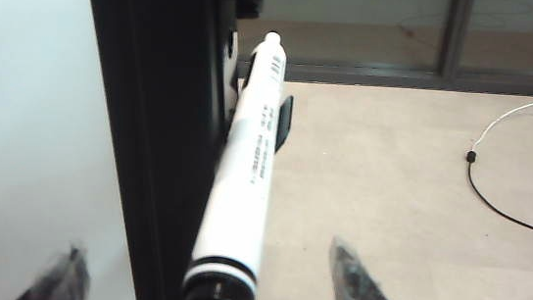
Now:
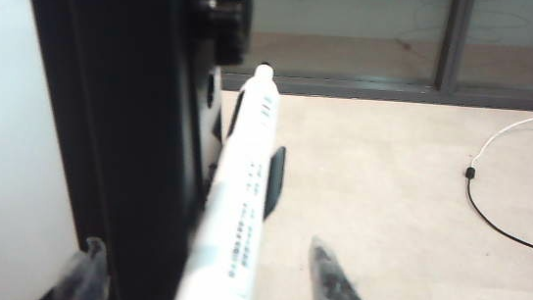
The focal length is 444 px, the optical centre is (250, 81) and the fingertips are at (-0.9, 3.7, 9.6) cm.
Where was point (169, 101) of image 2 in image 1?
[200, 48]
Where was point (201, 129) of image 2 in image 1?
[224, 77]
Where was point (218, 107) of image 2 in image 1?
[235, 62]
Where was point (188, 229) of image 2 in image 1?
[213, 161]
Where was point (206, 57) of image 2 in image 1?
[229, 13]
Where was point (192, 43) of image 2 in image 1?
[218, 1]
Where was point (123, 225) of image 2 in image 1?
[162, 159]
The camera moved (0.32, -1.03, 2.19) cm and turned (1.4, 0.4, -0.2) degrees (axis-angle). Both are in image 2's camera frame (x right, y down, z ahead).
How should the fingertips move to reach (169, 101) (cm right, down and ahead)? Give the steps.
Same point in image 1: (200, 48)
Lens distortion: small
Without the rotation = (200, 48) rotated by (-1.4, -0.4, 0.2) degrees = (197, 59)
Shift in y = 59 - 101 = -42 px
Pixels from centre = 59 - 81 = -22 px
Depth = (focal length * move down - pixels from centre * move ahead) / shift = (444 * (-1.03) - (-22) * 2.19) / (-42) = (-457.32 - (-48.18)) / (-42) = -409.14 / (-42) = 9.7 cm
Right of the camera = (x - centre x) * depth / focal length = (169 - 250) * 9.7 / 444 = -1.8 cm
Down from the camera = (y - centre y) * depth / focal length = (101 - 81) * 9.7 / 444 = 0.4 cm
Offset = (right, down, depth) - fingertips = (-1.8, 0.4, 9.7) - (-0.9, 3.7, 9.6) = (-0.9, -3.3, 0.1) cm
Between the fingers? no
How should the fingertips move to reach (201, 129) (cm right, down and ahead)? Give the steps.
Same point in image 1: (224, 77)
Lens distortion: small
Without the rotation = (224, 77) rotated by (-1.4, -0.4, 0.2) degrees = (221, 88)
Shift in y = 88 - 129 = -41 px
Pixels from centre = 88 - 81 = 7 px
Depth = (focal length * move down - pixels from centre * move ahead) / shift = (444 * (-1.03) - 7 * 2.19) / (-41) = (-457.32 - 15.33) / (-41) = -472.65 / (-41) = 11.5 cm
Right of the camera = (x - centre x) * depth / focal length = (201 - 250) * 11.5 / 444 = -1.3 cm
Down from the camera = (y - centre y) * depth / focal length = (129 - 81) * 11.5 / 444 = 1.2 cm
Offset = (right, down, depth) - fingertips = (-1.3, 1.2, 11.5) - (-0.9, 3.7, 9.6) = (-0.4, -2.5, 1.9) cm
Between the fingers? no
